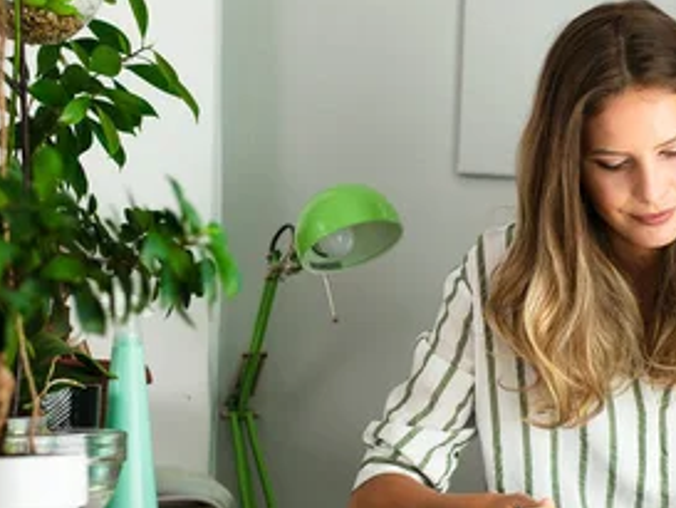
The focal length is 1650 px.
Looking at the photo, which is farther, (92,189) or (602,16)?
(92,189)

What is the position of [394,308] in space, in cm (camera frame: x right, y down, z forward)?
(9, 8, 249)

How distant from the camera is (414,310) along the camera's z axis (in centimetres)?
249

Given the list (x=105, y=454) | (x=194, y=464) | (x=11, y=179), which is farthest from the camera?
(x=194, y=464)

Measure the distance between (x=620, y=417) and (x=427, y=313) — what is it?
55cm

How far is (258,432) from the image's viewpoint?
8.18 feet

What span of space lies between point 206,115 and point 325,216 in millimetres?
348

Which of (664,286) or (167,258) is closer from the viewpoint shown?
(167,258)

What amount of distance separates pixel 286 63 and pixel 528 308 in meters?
0.75

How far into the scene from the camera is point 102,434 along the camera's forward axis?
5.73ft

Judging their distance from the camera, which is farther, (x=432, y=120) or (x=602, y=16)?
(x=432, y=120)

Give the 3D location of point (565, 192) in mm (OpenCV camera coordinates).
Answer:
(265, -72, 1904)

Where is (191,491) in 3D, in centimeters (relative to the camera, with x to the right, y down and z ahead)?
(-19, 31, 216)

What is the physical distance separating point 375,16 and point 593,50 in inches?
26.8

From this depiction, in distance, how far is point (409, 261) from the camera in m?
2.50

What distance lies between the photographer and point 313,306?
2.49m

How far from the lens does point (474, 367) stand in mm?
2038

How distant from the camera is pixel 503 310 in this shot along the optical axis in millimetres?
1974

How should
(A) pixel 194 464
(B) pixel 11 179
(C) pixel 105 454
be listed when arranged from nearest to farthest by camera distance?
(B) pixel 11 179
(C) pixel 105 454
(A) pixel 194 464

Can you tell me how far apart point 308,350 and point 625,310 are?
0.66 metres

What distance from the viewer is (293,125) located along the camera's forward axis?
8.23ft

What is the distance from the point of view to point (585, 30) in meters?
1.92

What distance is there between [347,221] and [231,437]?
502mm
